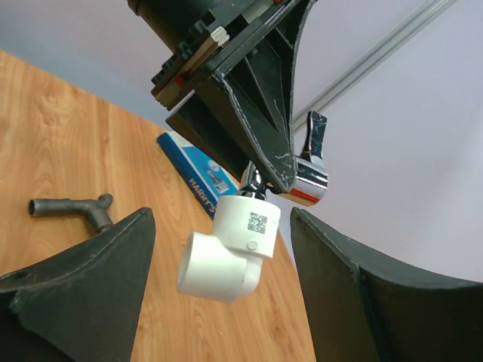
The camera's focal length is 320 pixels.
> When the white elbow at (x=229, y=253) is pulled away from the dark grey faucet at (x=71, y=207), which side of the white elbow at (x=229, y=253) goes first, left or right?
right
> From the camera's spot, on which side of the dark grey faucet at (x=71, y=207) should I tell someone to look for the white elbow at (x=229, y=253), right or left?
right
